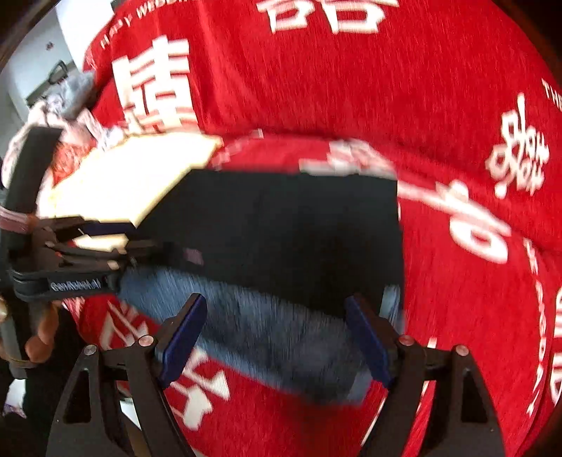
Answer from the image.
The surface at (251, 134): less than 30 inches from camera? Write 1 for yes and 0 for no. 1
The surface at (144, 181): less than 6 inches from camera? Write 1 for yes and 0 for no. 0
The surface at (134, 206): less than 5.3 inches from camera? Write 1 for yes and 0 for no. 0
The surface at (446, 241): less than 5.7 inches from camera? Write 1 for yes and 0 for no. 0
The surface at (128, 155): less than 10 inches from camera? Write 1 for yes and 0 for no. 0
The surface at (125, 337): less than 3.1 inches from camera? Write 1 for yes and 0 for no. 0
